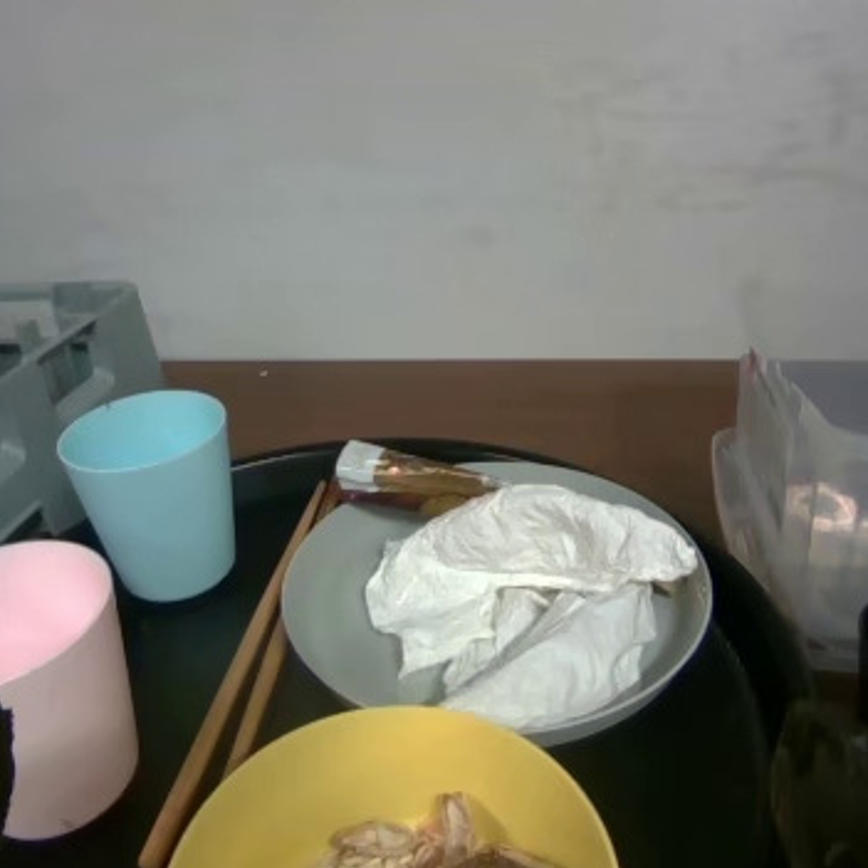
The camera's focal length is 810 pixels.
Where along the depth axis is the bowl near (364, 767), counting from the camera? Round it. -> 26 cm.
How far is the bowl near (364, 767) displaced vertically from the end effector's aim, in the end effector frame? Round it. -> Down by 14 cm.
